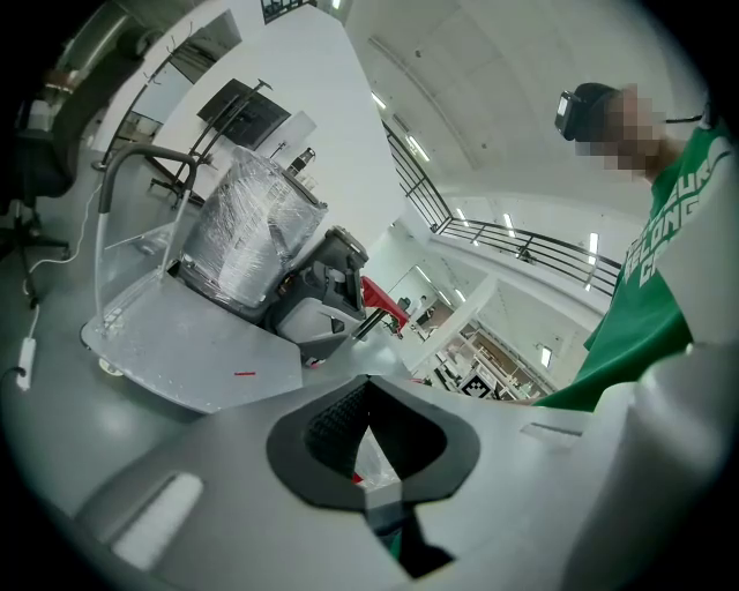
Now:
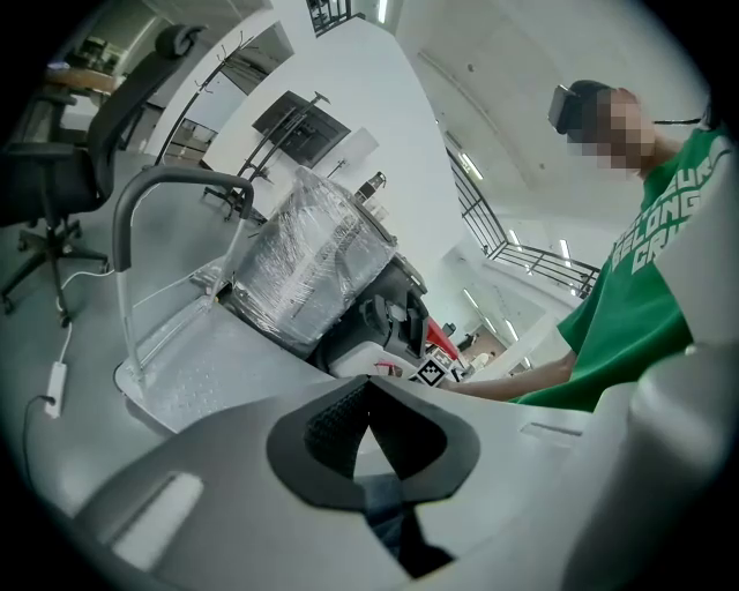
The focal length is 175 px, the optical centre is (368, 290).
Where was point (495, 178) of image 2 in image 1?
[441, 159]
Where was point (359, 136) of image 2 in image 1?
[298, 119]
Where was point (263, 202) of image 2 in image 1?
[207, 187]
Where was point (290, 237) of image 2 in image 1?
[228, 206]
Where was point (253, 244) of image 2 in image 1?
[196, 219]
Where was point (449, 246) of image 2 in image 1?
[391, 221]
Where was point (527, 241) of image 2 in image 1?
[472, 216]
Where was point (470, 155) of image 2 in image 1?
[416, 137]
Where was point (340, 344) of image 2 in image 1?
[284, 306]
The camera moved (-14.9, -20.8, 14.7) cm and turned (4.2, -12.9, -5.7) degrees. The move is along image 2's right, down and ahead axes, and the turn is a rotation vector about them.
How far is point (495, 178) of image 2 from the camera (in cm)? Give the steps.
In image 1: (441, 159)
Lens distortion: too large to triangulate
Depth by eye ~ 487.9 cm
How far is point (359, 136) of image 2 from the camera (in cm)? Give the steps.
In image 1: (298, 119)
Lens distortion: too large to triangulate
Depth by eye ~ 153.8 cm
